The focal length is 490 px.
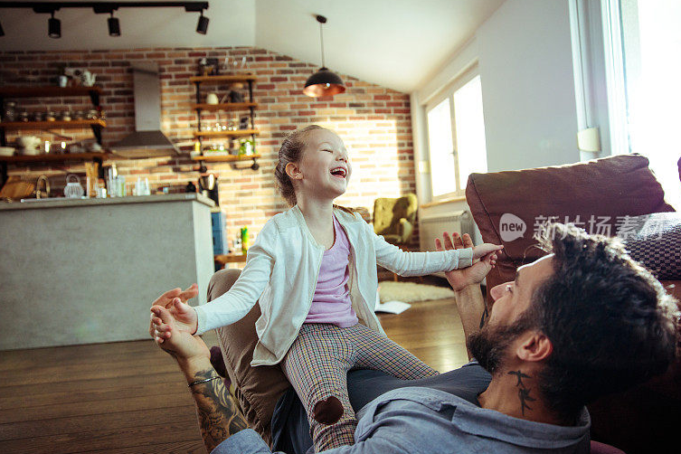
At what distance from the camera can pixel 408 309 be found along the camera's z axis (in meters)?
3.78

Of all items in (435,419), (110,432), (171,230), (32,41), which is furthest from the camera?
(32,41)

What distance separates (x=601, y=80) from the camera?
292 cm

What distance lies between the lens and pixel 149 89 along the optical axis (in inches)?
227

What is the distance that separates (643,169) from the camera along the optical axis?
1.83 meters

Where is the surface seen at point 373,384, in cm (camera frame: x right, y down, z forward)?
(8, 36, 111)

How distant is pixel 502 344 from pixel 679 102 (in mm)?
2436

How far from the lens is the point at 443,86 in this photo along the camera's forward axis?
526cm

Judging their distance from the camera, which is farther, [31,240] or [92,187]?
[92,187]

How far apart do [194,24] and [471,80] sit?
3101mm

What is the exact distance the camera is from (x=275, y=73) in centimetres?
613

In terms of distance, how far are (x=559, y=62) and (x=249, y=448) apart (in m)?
3.11

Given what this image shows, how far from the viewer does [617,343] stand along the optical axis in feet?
2.11

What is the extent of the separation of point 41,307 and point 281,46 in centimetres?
397

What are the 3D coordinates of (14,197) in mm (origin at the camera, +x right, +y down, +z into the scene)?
(-3523, -318, 5281)

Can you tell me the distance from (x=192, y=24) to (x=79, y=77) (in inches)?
58.6

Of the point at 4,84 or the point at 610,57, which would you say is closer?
the point at 610,57

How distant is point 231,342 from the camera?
1516mm

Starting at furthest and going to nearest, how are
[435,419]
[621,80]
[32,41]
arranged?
[32,41]
[621,80]
[435,419]

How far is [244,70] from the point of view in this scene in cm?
607

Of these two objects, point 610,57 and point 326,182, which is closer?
point 326,182

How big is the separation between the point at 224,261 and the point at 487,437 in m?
4.23

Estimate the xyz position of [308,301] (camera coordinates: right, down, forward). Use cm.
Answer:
(-8, 20, 129)
